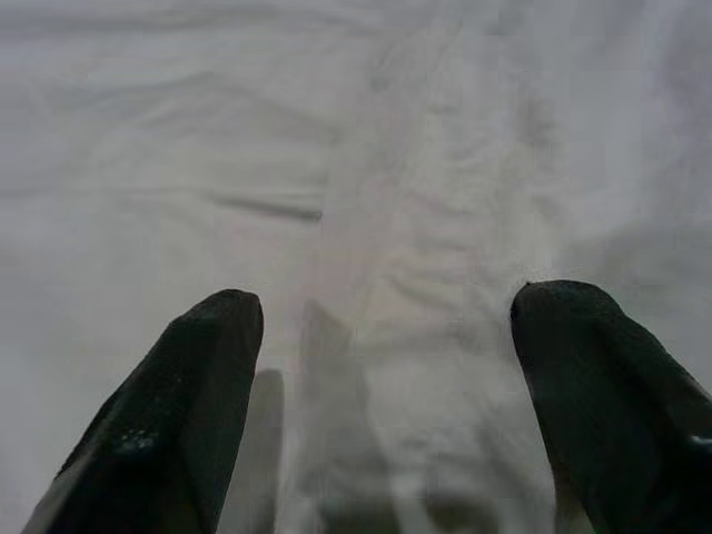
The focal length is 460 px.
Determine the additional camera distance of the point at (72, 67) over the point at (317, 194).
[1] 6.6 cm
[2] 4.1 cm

[2] 4.1 cm

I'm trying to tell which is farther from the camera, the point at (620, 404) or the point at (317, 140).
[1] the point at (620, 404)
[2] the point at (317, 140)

[2] the point at (317, 140)

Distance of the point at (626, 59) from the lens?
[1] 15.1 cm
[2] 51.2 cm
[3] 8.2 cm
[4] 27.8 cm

[1] 15.1 cm

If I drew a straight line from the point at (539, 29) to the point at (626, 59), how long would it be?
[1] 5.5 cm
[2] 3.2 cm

[2] 3.2 cm

